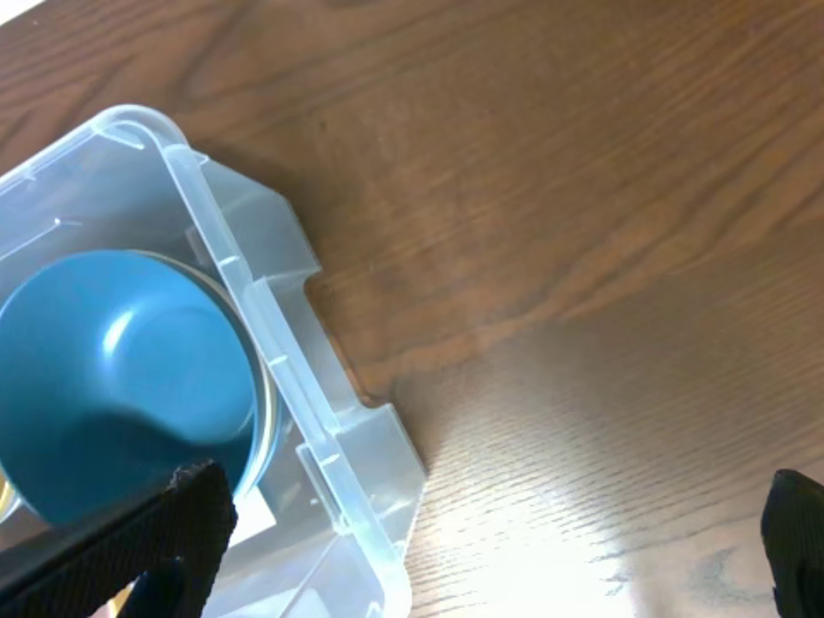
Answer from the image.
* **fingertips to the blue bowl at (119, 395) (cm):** 36.3
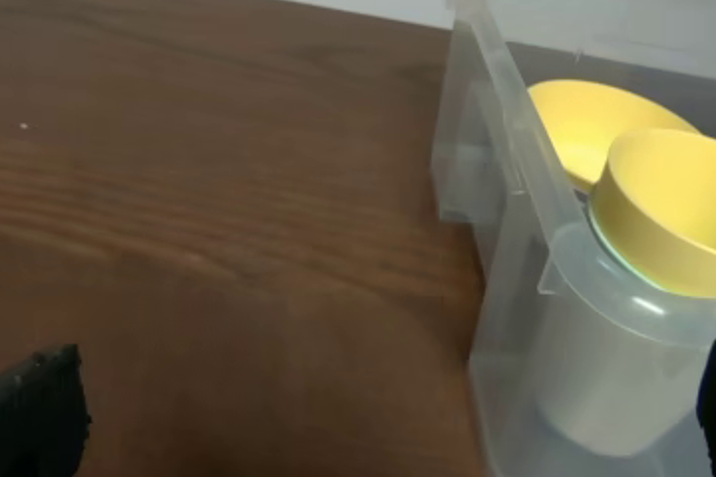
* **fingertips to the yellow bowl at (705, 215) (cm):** 19.0
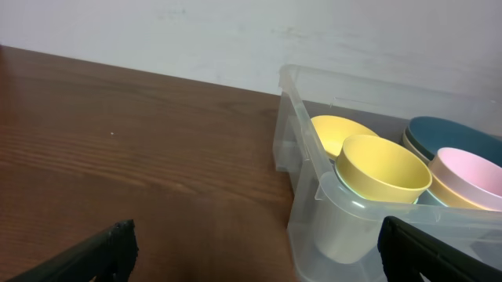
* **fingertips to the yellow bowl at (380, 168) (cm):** 18.9
